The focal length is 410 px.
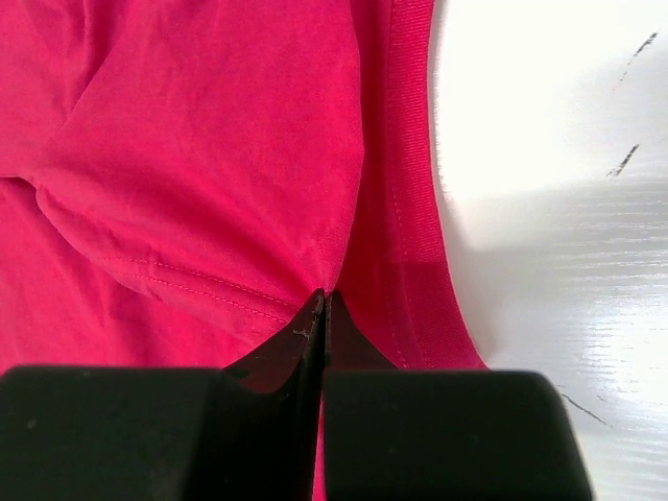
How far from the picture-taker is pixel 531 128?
145 millimetres

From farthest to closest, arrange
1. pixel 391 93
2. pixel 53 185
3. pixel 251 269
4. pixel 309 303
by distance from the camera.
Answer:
pixel 53 185 → pixel 251 269 → pixel 391 93 → pixel 309 303

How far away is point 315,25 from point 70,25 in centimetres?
12.7

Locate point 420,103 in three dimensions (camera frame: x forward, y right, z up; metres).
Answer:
(0.151, 0.028, 0.053)

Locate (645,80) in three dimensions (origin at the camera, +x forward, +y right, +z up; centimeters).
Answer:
(13.2, 9.8, 5.4)

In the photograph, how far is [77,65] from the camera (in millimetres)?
194

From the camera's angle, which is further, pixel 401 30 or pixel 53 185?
pixel 53 185

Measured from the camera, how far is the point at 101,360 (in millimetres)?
238

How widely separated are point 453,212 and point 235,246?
0.091 metres

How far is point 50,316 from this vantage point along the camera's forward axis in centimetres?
25.3

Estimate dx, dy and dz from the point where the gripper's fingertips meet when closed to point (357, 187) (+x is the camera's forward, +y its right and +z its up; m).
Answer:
(0.004, 0.011, 0.042)

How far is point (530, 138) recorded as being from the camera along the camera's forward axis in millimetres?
146

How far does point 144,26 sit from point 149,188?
0.228ft

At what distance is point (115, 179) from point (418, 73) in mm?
143

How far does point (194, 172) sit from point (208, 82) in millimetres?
38

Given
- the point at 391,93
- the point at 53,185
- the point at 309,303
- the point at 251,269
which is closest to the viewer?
the point at 309,303

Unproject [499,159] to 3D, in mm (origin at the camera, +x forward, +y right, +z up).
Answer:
(151, 58, 33)

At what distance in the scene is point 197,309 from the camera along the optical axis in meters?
0.187

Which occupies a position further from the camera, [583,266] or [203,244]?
[203,244]

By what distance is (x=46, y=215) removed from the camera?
0.213 m

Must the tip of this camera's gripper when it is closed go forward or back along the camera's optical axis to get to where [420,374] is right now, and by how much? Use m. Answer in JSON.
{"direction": "back", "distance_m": 0.115}

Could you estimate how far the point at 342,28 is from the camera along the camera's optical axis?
0.487 ft

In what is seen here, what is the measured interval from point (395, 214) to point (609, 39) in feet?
0.299

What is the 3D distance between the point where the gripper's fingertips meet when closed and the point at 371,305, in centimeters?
2.3

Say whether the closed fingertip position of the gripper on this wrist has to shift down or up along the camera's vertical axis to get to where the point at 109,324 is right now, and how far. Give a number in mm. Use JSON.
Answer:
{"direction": "down", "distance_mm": 23}

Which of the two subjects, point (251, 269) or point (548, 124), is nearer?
point (548, 124)

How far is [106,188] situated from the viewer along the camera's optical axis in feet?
0.624
